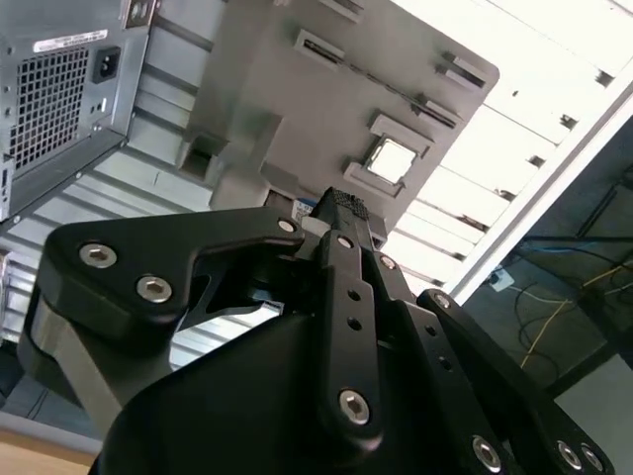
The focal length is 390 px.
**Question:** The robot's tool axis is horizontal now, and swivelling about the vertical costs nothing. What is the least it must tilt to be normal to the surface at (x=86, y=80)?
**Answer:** 4°

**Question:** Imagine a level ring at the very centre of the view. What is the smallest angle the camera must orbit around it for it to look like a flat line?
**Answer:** 58°

